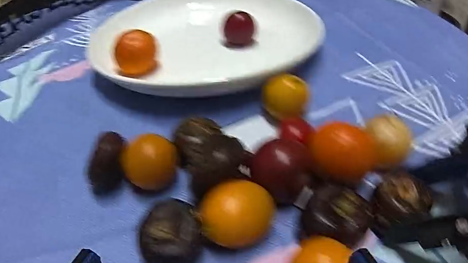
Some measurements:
Question: The dark wrinkled fruit @ 170,237 doesn't move, so does the white plate @ 195,66 have to travel farther from the camera or closer to the camera to get to it?
Answer: Closer.

Question: Does the orange fruit @ 237,210 exceed the width that fits between gripper fingers opened to 9.2 cm? Return a boolean.
Answer: False

Question: i need to know: does the orange fruit @ 237,210 go farther from the camera or closer to the camera when it's moved to the white plate @ 195,66?
Answer: Farther.

Question: As seen in the frame, should the white plate @ 195,66 be carried up or down to reach the dark wrinkled fruit @ 170,237?
Answer: Down.

